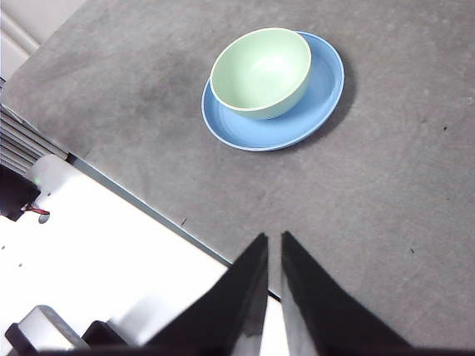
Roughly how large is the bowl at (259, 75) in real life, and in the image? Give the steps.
Actual span ~ 13.1 cm
Edges: (210, 73), (309, 73)
Span in the image = 309 - 210 = 99 px
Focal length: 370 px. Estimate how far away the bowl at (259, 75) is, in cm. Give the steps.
Distance = focal length * actual span / span in the image = 370 * 13.1 / 99 = 49.0 cm
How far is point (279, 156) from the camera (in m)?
0.47
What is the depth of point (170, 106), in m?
0.57
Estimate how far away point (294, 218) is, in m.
0.43
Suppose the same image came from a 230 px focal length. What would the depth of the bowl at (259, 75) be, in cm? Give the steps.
Distance = focal length * actual span / span in the image = 230 * 13.1 / 99 = 30.4 cm
